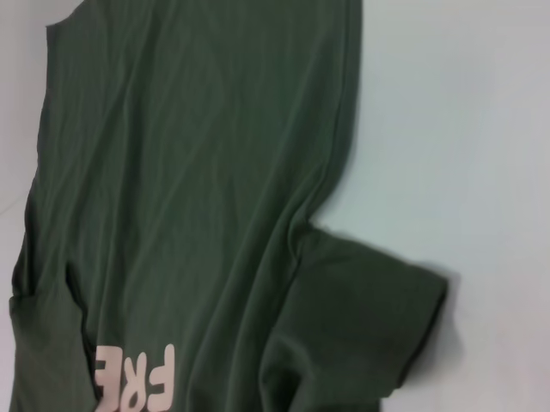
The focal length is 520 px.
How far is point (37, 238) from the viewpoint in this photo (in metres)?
0.62

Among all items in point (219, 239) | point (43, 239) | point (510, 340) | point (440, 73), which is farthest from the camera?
point (43, 239)

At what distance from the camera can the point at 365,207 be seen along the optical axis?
0.989 feet

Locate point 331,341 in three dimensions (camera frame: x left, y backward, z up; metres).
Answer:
(-0.026, -0.269, -0.069)

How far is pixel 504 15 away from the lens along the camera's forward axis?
27.2cm

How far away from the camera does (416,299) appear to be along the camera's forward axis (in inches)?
10.31

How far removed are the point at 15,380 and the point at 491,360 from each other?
0.50m

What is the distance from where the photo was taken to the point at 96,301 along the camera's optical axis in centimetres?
48.6

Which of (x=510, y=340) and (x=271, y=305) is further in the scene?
(x=271, y=305)

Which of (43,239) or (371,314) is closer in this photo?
(371,314)

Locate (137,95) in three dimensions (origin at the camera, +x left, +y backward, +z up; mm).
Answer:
(145, -531, 114)

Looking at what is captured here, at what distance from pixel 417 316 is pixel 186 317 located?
192mm

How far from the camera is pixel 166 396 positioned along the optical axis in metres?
0.39

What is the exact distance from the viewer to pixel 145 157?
493 millimetres

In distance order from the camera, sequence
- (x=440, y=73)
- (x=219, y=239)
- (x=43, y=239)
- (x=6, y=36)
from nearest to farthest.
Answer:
(x=440, y=73) < (x=219, y=239) < (x=43, y=239) < (x=6, y=36)

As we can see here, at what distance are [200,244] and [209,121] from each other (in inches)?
4.17

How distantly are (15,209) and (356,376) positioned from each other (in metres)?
0.61

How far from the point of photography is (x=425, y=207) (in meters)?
0.28

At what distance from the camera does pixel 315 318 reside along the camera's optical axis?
0.924ft

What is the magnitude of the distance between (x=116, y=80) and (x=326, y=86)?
1.045 ft

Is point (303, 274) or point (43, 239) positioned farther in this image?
point (43, 239)

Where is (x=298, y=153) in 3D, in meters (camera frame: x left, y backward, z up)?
(-0.012, -0.342, 0.036)

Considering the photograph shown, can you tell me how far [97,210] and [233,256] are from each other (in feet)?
0.75
